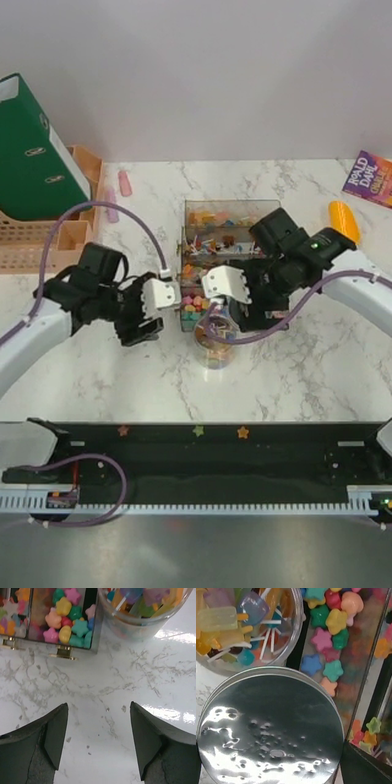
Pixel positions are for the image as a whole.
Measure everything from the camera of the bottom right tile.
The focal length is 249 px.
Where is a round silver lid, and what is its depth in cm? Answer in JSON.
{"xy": [269, 721], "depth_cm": 13.0}
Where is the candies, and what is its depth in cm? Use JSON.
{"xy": [330, 623], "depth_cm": 24.0}
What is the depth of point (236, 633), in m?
0.176
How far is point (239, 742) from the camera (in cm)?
13.4
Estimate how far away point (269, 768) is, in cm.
14.0
